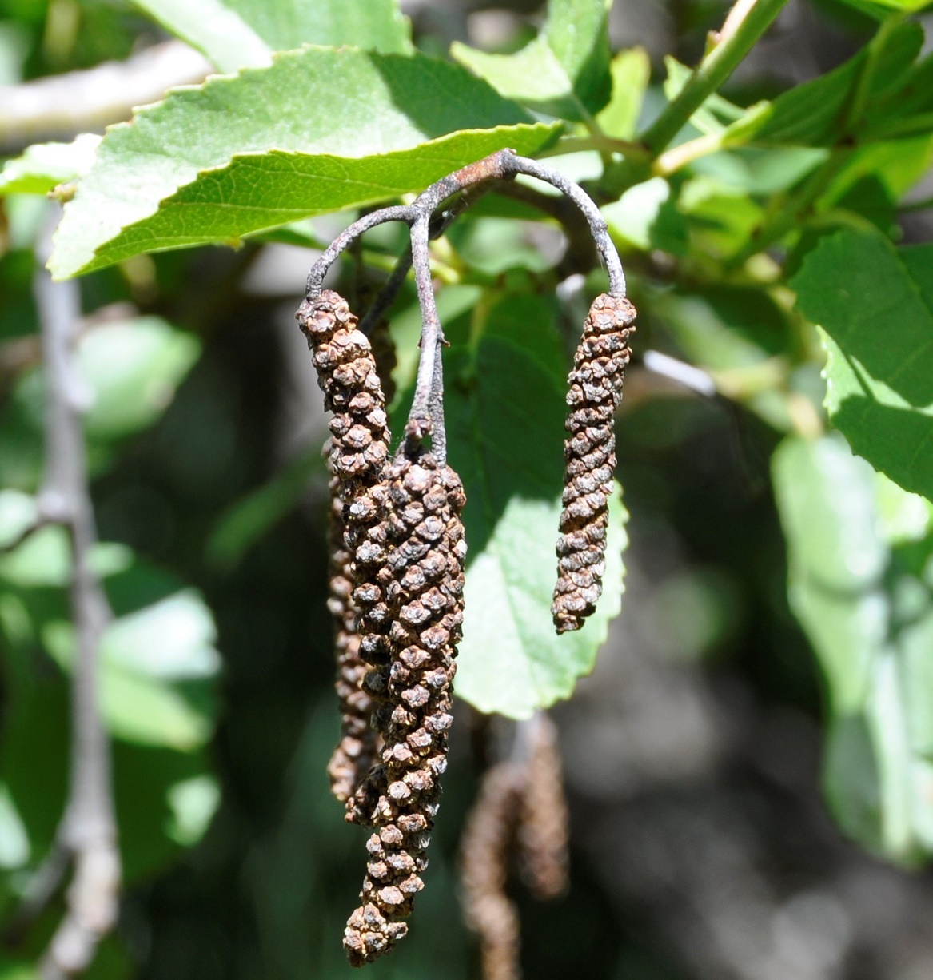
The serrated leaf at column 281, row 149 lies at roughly 15.3 centimeters from the camera.
